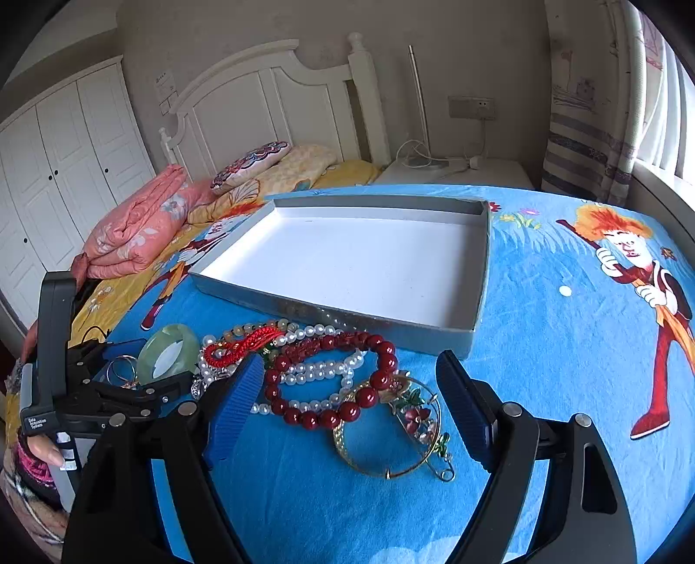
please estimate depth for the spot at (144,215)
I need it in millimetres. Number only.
830

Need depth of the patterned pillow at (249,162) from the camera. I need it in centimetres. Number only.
88.5

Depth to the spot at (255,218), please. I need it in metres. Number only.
0.347

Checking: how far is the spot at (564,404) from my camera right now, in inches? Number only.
4.5

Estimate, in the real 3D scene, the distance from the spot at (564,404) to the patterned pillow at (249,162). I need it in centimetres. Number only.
107.1

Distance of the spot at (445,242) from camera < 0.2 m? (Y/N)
N

